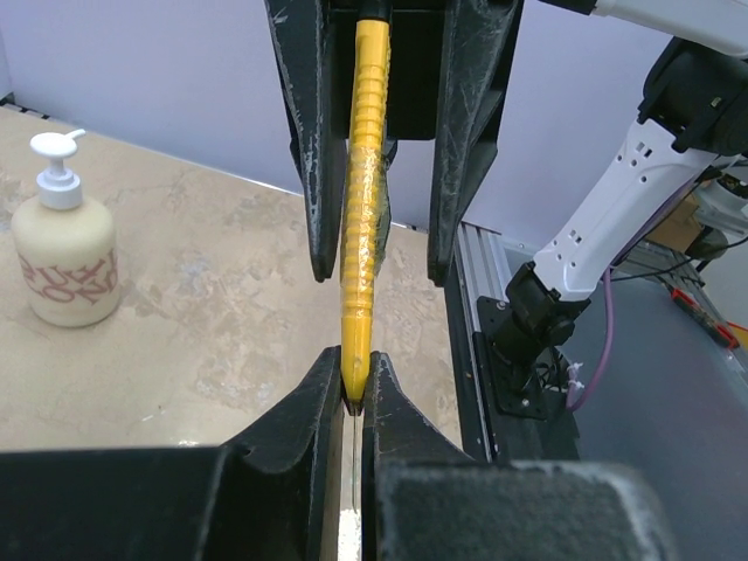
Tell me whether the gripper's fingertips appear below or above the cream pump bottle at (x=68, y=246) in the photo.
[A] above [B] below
B
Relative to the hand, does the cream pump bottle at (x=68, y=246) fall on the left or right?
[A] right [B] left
B
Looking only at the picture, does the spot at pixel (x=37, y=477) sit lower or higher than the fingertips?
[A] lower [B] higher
A
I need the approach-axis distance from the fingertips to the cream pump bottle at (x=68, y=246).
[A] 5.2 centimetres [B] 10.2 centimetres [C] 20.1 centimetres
C
